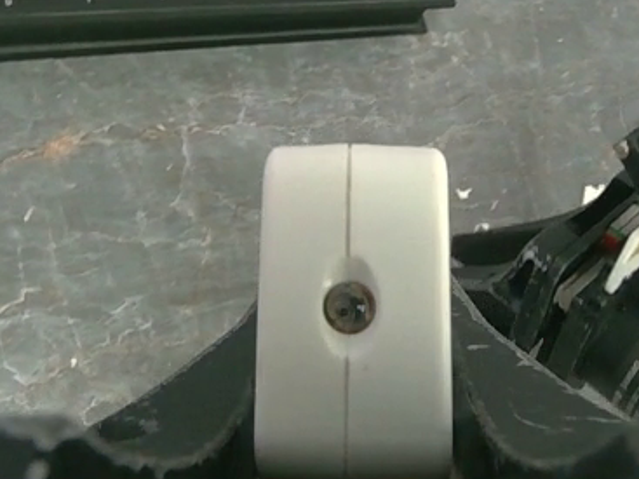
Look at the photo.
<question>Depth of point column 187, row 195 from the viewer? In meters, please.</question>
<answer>0.39 m</answer>
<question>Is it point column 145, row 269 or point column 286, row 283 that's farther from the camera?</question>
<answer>point column 145, row 269</answer>
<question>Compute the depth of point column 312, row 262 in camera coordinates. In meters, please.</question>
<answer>0.09 m</answer>
